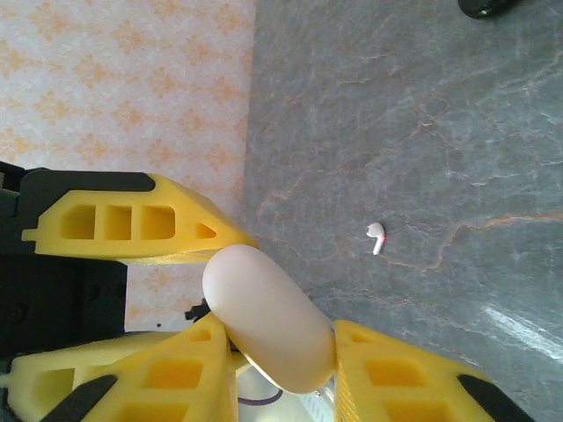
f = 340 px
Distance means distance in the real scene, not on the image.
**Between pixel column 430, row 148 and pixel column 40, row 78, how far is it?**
distance from pixel column 40, row 78 to pixel column 430, row 148 is roughly 0.656 m

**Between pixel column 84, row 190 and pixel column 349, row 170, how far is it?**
distance from pixel column 349, row 170 to pixel column 84, row 190 is roughly 0.320 m

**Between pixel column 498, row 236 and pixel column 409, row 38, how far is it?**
distance from pixel column 409, row 38 to pixel column 498, row 236 is roughly 0.190 m

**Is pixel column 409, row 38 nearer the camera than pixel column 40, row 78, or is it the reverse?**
Of pixel column 409, row 38 and pixel column 40, row 78, the one in front from the camera's view is pixel column 409, row 38.

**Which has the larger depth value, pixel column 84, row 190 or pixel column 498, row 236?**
Between pixel column 84, row 190 and pixel column 498, row 236, the more distant from the lens is pixel column 498, row 236.

